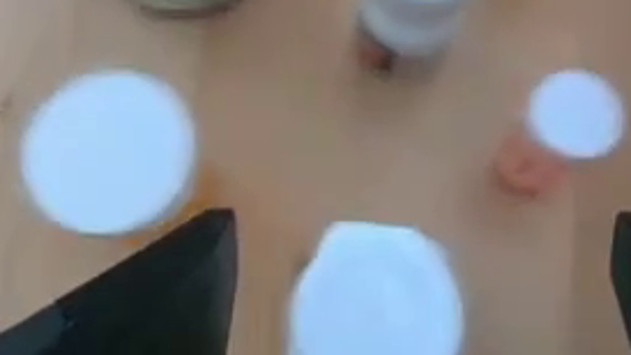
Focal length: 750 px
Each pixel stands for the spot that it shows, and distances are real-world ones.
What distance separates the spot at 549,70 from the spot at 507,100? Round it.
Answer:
2 cm
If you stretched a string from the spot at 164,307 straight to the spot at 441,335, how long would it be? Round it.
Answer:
10 cm
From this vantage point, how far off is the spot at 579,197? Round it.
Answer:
26 cm
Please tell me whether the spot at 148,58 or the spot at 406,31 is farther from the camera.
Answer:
the spot at 148,58
